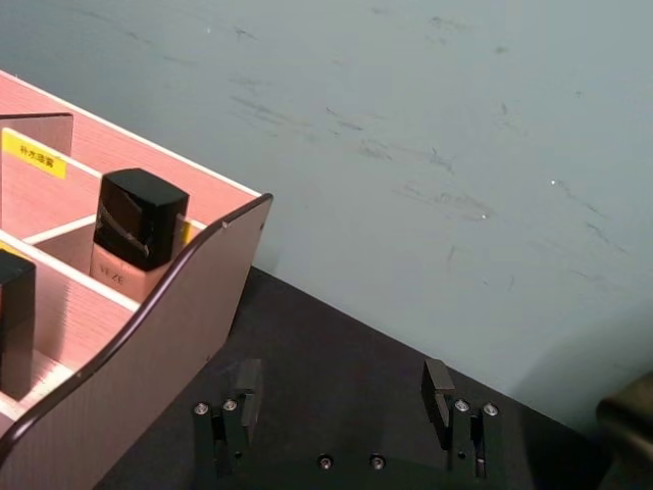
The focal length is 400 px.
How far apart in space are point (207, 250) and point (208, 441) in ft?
0.348

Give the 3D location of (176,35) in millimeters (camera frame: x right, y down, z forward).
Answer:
(-149, -211, 401)

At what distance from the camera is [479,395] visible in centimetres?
39.5

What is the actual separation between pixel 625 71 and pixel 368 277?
0.275m

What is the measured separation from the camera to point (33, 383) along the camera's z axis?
0.207 metres

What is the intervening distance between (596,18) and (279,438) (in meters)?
0.385

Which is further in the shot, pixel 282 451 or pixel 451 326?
pixel 451 326

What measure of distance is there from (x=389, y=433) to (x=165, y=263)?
21.6 cm

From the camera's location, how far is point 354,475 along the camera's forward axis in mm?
102

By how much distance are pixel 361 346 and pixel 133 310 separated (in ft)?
0.828

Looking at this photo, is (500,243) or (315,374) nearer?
(315,374)

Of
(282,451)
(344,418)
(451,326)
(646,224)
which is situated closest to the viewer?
(282,451)

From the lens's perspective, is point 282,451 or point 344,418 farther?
point 344,418

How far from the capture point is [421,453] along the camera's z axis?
0.308 m

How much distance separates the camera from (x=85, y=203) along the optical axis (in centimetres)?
25.1

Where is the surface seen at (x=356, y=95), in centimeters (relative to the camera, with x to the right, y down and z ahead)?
(3.0, -13.8, 36.9)

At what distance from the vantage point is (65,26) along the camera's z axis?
0.435 m

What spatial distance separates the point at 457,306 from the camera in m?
0.407

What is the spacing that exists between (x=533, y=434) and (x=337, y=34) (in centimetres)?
41.0

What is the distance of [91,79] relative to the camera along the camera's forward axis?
17.63 inches

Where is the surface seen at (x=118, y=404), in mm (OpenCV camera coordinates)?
(-99, 77, 193)

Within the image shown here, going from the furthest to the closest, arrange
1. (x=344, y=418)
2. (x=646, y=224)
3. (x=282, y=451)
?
1. (x=646, y=224)
2. (x=344, y=418)
3. (x=282, y=451)

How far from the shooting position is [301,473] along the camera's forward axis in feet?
0.339
